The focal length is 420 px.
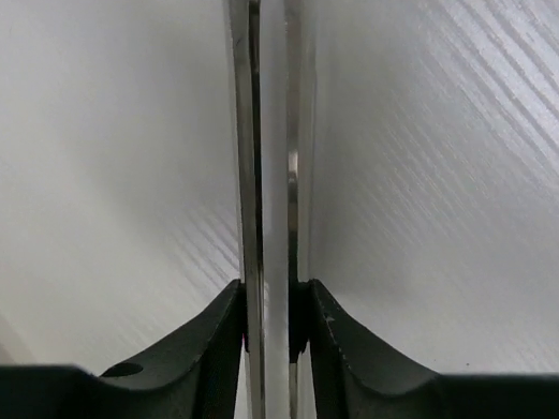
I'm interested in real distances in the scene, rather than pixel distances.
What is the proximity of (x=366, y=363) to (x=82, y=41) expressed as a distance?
13.7 centimetres

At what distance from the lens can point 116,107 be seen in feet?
0.486

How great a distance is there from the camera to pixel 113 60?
0.144 meters

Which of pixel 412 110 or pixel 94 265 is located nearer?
pixel 412 110

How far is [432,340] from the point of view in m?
0.145

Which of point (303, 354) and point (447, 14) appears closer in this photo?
point (447, 14)

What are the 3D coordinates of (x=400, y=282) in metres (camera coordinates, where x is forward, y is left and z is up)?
(0.142, -0.041, -0.025)

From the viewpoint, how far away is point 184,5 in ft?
0.435

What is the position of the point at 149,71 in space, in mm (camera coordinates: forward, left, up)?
(142, 43, 46)

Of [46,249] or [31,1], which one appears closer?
[31,1]

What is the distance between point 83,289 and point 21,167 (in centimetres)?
5.5

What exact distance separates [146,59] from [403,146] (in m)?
0.088

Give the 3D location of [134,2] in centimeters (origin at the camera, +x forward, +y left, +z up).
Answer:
(13.6, 4.6, 6.6)

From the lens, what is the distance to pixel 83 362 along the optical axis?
0.621 ft

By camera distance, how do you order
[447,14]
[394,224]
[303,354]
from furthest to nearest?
[303,354] → [394,224] → [447,14]

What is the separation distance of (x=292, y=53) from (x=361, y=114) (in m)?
0.028

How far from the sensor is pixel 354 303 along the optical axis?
148 millimetres

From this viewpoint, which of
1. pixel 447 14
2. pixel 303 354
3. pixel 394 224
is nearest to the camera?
pixel 447 14

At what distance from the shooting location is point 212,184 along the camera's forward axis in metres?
0.148

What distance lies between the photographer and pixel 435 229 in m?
0.134

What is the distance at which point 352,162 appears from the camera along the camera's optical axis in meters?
0.134

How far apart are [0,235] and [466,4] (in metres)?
0.192

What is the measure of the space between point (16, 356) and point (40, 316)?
0.032m
